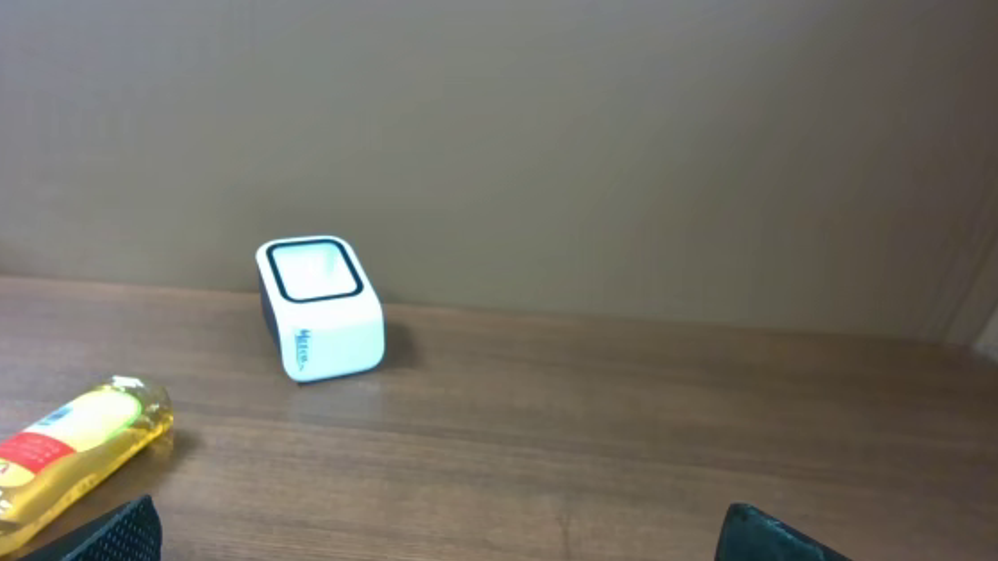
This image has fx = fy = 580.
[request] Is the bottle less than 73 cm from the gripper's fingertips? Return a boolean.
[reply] True
